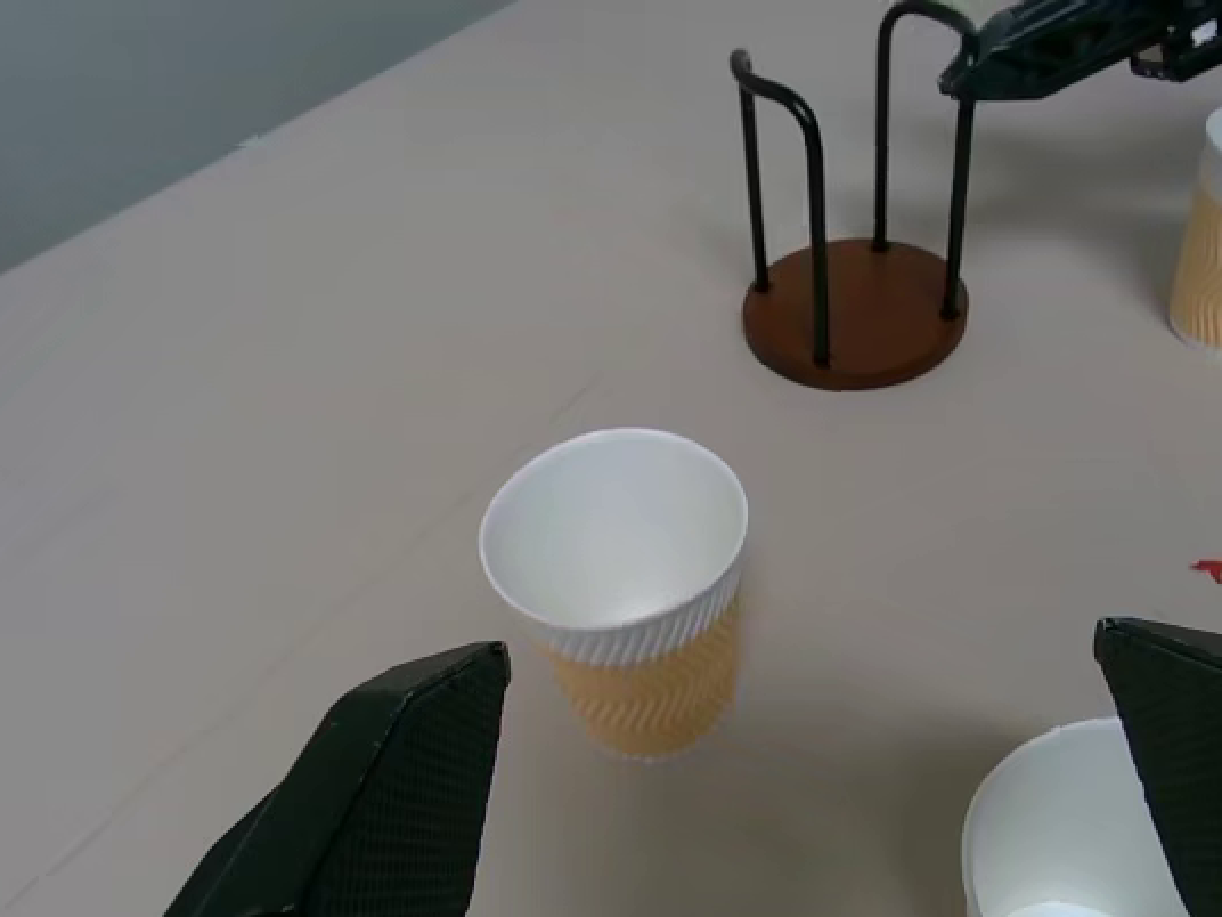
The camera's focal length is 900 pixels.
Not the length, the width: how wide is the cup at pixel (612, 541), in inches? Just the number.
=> 2.4
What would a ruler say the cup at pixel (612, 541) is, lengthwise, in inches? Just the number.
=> 3.6
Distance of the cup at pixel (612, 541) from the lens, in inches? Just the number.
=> 10.2
